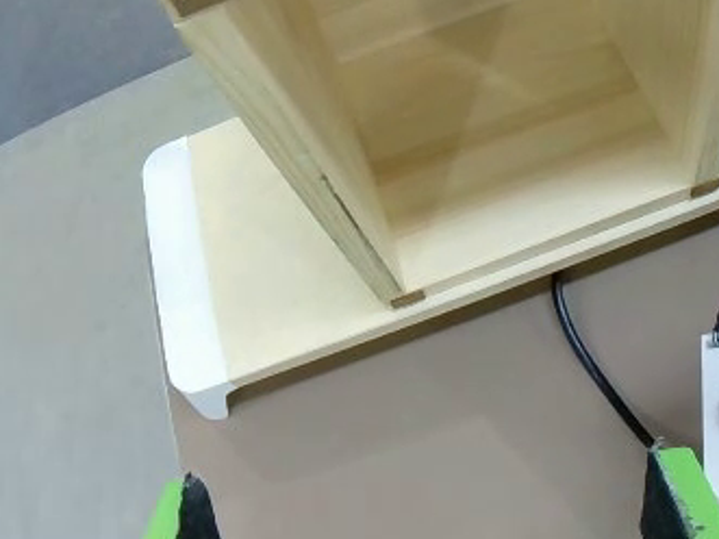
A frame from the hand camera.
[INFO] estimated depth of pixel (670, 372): 46 centimetres
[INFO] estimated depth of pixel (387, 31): 52 centimetres
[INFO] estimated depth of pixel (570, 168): 46 centimetres
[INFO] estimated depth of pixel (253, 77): 28 centimetres
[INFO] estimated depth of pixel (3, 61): 162 centimetres
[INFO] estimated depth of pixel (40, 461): 121 centimetres
